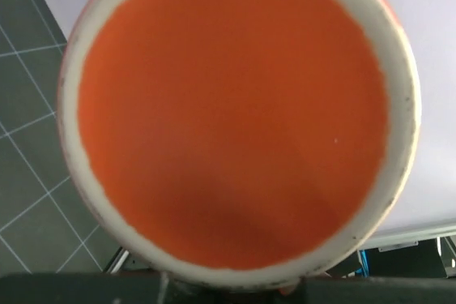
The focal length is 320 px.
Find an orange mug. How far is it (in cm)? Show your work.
Position in the image: (238, 117)
Edge pixels: (61, 134), (417, 134)
Apparent span = 417 − 61 = 356 px
Real span ≈ 7.9 cm
Distance = focal length × real span ÷ apparent span = 320 × 7.9 ÷ 356 = 7.1 cm
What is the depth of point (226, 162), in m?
0.07
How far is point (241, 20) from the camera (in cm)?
7.0
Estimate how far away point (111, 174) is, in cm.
7.1
